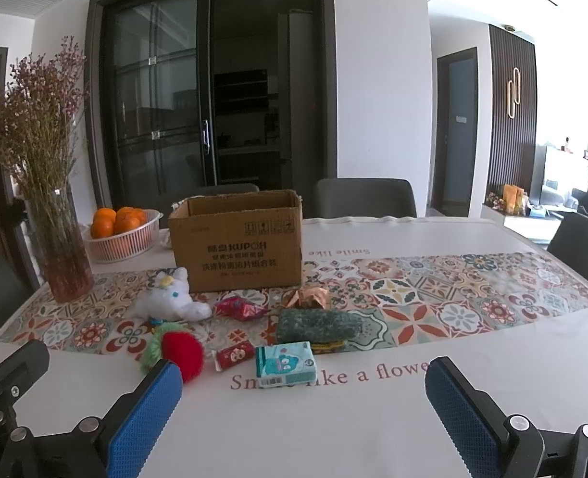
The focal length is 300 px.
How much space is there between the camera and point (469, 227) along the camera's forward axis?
0.854 metres

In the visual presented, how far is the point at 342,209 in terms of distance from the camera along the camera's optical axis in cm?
97.9

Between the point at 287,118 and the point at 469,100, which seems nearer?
the point at 287,118

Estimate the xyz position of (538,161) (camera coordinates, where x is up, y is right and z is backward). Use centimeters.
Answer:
(95.8, 264.1, -234.4)

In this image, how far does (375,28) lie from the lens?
4.523 ft

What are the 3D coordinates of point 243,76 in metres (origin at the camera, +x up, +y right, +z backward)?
(2.042, -0.637, -3.273)

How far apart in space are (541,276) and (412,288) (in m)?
0.387

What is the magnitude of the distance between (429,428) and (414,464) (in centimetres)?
5.1

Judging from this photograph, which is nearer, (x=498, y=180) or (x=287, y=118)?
(x=287, y=118)

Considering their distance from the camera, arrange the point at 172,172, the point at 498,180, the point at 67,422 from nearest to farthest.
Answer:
the point at 67,422
the point at 172,172
the point at 498,180

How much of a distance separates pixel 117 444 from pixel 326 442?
26.5 centimetres

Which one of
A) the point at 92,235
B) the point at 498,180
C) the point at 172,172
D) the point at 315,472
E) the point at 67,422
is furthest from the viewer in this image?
the point at 498,180

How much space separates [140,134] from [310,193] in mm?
1209

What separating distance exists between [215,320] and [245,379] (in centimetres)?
14.3

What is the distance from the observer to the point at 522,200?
7.240 feet

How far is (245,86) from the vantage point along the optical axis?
10.906 feet

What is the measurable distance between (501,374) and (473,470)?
36.3cm

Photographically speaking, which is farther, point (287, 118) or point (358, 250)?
point (287, 118)

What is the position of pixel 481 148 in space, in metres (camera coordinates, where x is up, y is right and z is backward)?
(1.003, 1.921, -2.532)

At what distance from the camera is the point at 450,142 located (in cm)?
325.5

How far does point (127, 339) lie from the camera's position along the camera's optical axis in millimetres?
412

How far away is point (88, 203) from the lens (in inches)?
65.76

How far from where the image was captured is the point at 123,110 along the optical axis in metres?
1.586
